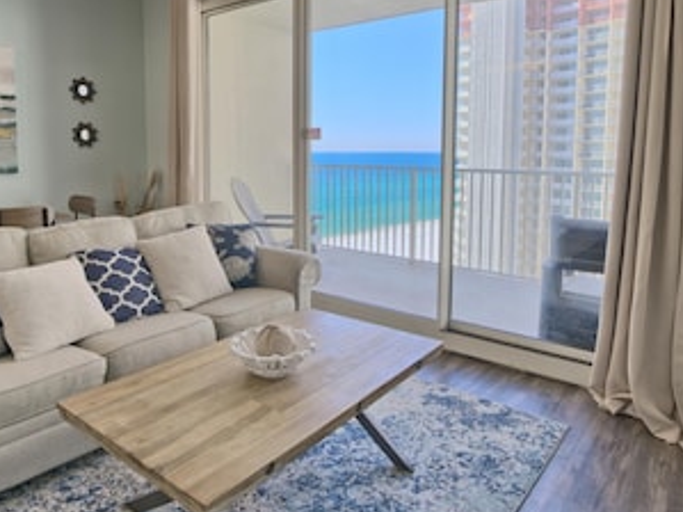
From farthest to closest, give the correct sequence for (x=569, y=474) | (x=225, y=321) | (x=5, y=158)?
1. (x=5, y=158)
2. (x=225, y=321)
3. (x=569, y=474)

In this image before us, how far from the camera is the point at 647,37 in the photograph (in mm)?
2139

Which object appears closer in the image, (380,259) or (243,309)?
(243,309)

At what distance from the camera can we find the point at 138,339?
2124 millimetres

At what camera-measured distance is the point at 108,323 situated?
2.22 meters

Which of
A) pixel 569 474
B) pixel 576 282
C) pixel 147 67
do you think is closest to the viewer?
pixel 569 474

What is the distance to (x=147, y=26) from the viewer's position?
177 inches

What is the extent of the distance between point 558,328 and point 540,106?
1.52 meters

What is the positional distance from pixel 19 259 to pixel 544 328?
274 centimetres

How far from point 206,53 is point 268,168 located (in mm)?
1105

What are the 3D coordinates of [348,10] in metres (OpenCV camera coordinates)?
(0.04, -1.95, 3.84)

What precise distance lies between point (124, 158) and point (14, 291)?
287 cm

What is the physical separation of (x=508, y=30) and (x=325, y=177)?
2068 millimetres

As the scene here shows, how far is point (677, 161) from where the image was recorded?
214 centimetres

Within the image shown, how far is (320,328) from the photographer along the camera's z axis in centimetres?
215

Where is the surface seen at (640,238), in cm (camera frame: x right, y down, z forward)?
(126, -10, 226)

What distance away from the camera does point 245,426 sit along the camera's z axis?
4.74 ft

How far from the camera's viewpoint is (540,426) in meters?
2.33

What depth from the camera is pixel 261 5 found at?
13.3 feet

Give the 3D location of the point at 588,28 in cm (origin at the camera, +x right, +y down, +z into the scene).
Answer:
(153, -144, 312)

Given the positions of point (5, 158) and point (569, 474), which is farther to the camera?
point (5, 158)

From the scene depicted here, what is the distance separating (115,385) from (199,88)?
3.15 meters

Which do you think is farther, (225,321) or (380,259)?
(380,259)
